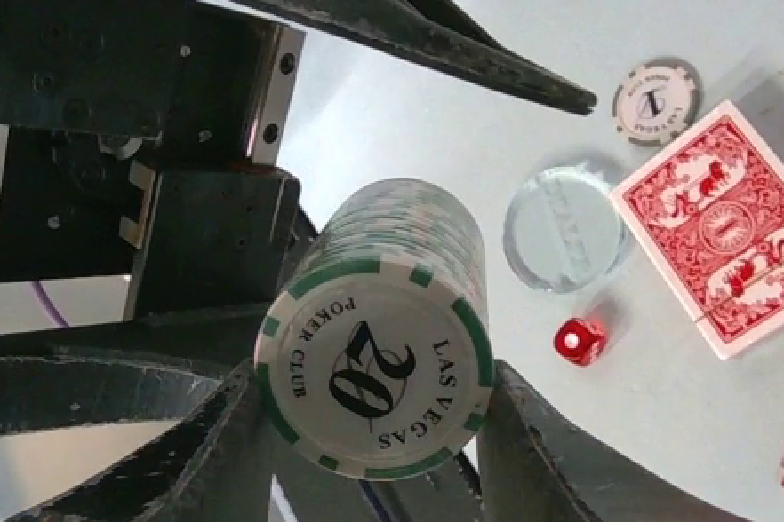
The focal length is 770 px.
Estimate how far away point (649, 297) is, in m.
0.353
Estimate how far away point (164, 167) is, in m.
0.192
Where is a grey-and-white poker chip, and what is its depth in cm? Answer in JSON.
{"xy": [658, 98], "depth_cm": 35.5}
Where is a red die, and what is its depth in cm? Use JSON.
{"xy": [580, 340], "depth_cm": 35.7}
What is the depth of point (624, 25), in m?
0.372
